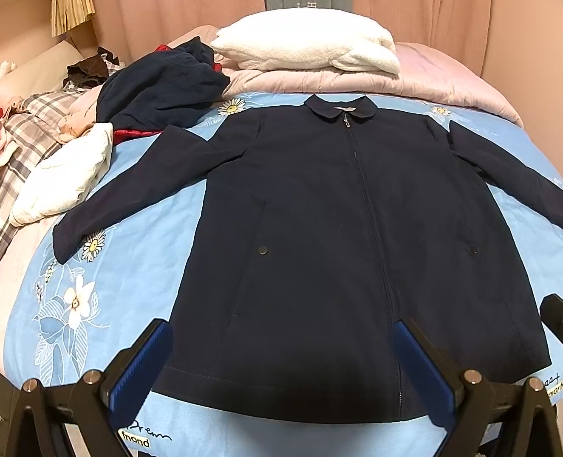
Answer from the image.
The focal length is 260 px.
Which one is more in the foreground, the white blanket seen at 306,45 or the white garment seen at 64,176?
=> The white garment
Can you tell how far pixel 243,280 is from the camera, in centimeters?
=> About 29.0 cm
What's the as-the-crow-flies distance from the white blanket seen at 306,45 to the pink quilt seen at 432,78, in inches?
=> About 14.9 in
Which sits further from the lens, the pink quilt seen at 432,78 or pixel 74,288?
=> The pink quilt seen at 432,78
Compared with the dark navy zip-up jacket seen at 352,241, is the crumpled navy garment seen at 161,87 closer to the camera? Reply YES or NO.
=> NO
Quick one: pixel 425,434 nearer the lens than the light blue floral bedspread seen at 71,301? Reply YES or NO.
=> YES
